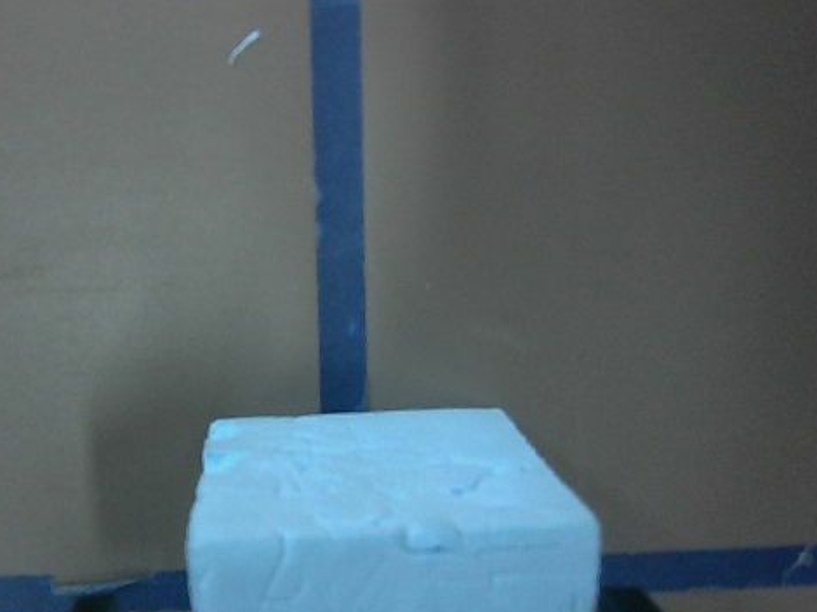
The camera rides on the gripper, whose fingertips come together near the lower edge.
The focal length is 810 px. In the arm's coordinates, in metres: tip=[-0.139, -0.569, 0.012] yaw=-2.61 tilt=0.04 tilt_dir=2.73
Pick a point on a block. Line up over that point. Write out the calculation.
Block: at (393, 565)
Going straight down, the gripper lands at: (346, 571)
Gap right in the picture ≈ 0.002 m
Gap up in the picture ≈ 0.030 m
Picture right, in the arm's axes = (cos(yaw), sin(yaw)) = (cos(-2.61), sin(-2.61)) = (-0.862, -0.507)
Picture up, in the arm's axes = (-sin(yaw), cos(yaw)) = (0.507, -0.862)
Move = gap right · picture right + gap up · picture up = 0.002 · (-0.862, -0.507) + 0.030 · (0.507, -0.862) = (0.013, -0.027) m
Target = tip + move = (-0.139, -0.569) + (0.013, -0.027) = (-0.126, -0.596) m
Distance to move = √(0.013² + (-0.027)²) = 0.030 m
Lined up before moving (within 0.02 m)? 0.030 ≥ 0.02, so no
